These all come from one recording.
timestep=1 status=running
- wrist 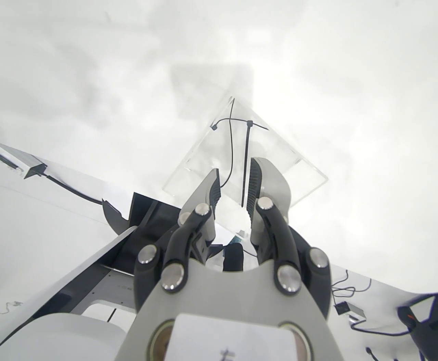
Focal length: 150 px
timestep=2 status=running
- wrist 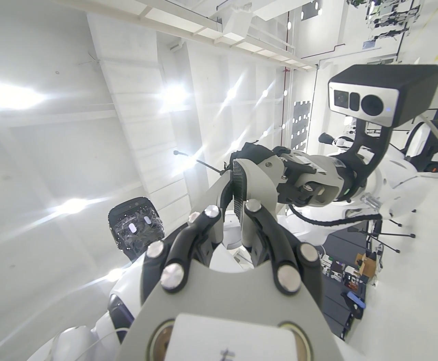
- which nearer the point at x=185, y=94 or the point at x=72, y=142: The point at x=72, y=142.
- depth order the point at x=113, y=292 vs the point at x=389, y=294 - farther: The point at x=389, y=294.
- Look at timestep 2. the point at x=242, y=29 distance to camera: 173.6in.
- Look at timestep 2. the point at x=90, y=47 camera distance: 134.1in.
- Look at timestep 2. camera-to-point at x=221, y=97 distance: 213.6in.
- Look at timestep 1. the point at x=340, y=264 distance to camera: 8.6in.
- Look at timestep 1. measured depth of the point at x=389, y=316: 56.4in.
